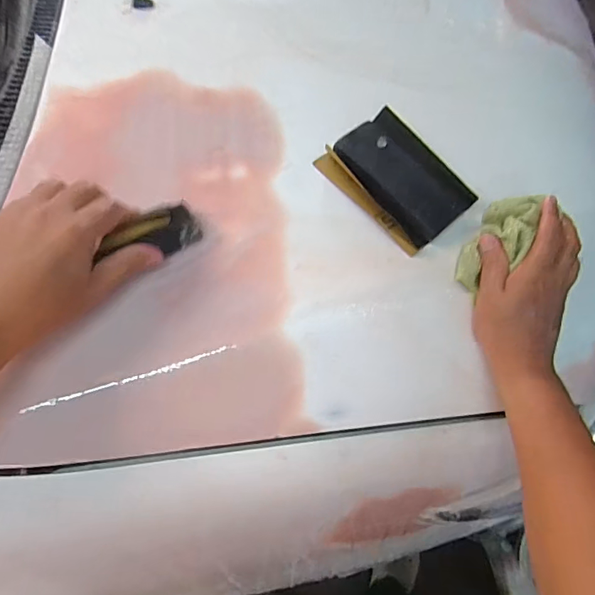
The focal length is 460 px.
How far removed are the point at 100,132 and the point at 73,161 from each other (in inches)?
1.70

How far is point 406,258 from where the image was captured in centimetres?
44.9

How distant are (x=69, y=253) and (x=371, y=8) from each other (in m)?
0.484

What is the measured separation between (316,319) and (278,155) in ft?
0.579

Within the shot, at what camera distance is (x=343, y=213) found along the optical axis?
454 mm

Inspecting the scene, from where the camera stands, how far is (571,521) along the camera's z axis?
33.2cm

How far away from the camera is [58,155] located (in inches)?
16.74

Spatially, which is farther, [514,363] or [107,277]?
[514,363]

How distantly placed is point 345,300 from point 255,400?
4.75 inches

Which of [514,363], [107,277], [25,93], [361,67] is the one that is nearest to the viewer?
[107,277]

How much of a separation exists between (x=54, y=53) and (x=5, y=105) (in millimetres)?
79

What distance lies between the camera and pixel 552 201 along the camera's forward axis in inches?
17.08

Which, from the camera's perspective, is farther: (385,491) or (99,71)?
(99,71)

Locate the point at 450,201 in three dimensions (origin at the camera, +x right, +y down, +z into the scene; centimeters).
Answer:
(15.5, -9.7, 46.6)

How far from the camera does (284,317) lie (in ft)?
1.322

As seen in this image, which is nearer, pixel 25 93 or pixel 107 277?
pixel 107 277

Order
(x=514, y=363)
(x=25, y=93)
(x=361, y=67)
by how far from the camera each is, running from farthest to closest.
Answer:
(x=361, y=67) → (x=25, y=93) → (x=514, y=363)

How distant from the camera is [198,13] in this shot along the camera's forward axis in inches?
20.94

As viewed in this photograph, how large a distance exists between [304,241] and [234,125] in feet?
0.491

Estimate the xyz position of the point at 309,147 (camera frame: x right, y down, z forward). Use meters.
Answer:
(0.012, -0.155, 0.476)

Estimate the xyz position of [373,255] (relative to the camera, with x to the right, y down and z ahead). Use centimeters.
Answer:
(7.3, -4.0, 44.6)

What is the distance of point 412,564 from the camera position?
1245mm

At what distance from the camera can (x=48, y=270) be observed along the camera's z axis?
0.312m
